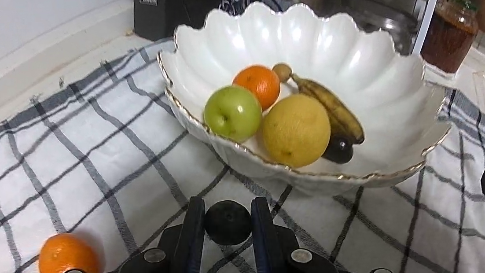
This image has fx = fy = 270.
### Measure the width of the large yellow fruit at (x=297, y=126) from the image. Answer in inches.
2.1 in

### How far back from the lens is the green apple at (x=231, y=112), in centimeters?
21.1 cm

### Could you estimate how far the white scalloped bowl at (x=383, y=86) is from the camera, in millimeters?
284 mm

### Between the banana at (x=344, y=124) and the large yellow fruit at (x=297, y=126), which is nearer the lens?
the large yellow fruit

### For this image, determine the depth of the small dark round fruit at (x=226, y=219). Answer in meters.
0.116 m

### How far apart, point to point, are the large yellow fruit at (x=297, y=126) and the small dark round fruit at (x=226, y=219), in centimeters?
10.1 cm

